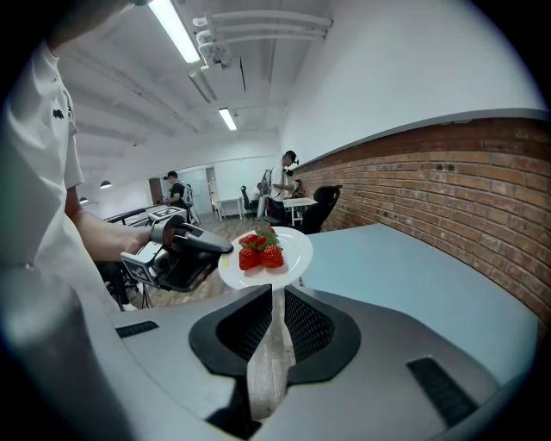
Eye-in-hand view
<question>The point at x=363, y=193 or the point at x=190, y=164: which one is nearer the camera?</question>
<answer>point at x=363, y=193</answer>
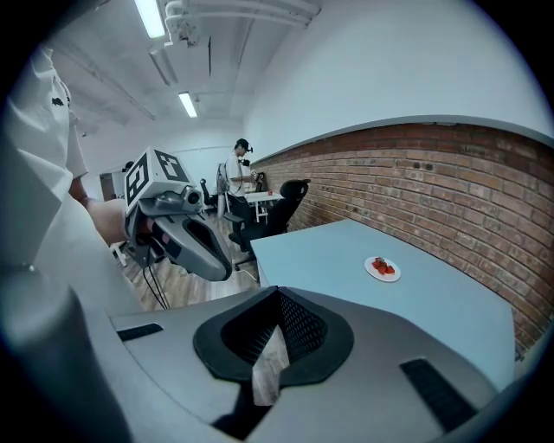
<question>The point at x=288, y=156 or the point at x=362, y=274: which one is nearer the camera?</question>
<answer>point at x=362, y=274</answer>
